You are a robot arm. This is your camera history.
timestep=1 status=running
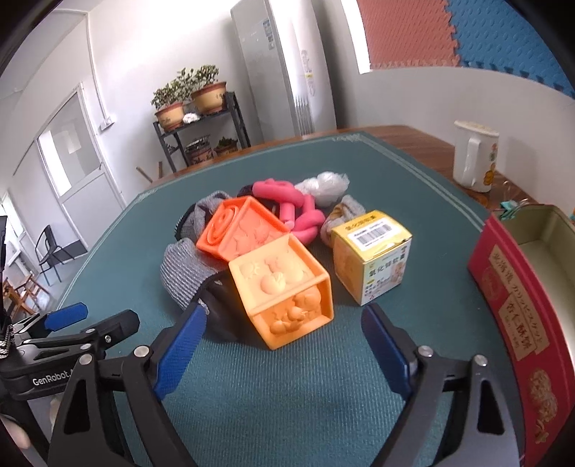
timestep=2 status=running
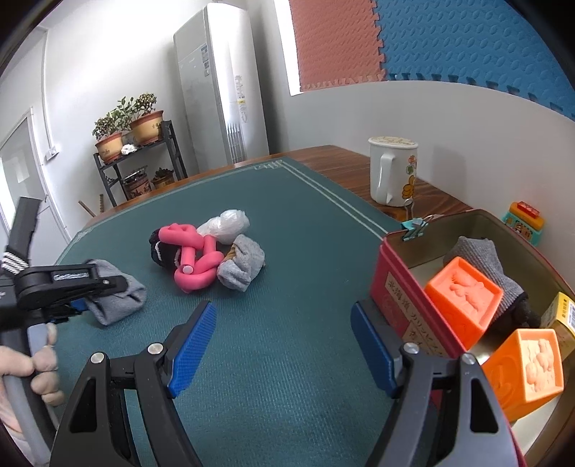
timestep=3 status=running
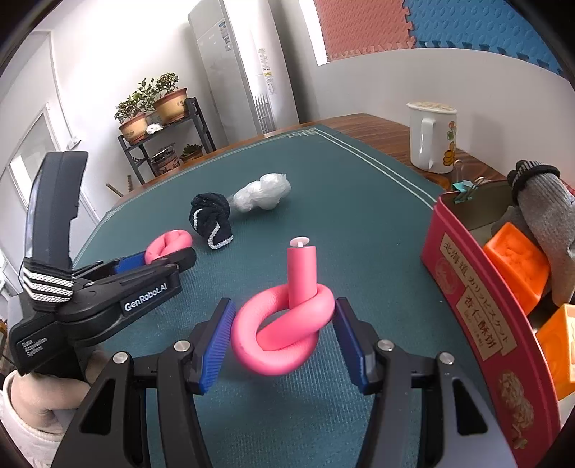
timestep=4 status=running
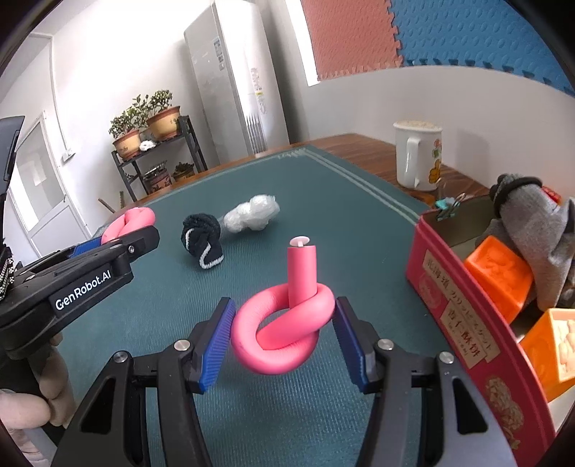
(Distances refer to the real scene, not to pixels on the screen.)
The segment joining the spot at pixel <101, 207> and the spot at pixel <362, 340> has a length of 235cm.
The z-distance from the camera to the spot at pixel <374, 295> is 17cm.
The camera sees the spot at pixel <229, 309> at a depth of 11cm.
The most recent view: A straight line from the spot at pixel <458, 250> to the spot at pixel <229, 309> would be 22cm long.
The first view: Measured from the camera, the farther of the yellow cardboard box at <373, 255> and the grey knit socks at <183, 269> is the grey knit socks.
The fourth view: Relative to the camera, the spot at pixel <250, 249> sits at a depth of 27cm.
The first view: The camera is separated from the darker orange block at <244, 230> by 17cm.
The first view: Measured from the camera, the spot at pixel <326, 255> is 22cm away.
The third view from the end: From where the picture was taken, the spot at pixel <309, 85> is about 77cm away.
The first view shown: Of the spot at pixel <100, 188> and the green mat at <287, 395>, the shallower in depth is the green mat at <287, 395>.
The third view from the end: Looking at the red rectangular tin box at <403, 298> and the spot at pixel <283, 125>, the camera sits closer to the red rectangular tin box at <403, 298>.
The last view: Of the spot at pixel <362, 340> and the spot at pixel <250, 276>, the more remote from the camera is the spot at pixel <250, 276>.
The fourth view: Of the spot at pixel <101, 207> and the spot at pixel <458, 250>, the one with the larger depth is the spot at pixel <101, 207>.
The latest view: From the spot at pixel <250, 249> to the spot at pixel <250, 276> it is 5cm.
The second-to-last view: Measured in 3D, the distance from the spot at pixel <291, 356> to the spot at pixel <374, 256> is 13cm.
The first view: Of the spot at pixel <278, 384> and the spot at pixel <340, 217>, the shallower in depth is the spot at pixel <278, 384>.
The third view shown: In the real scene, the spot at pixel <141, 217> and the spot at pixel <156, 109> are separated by 120cm, point to point.
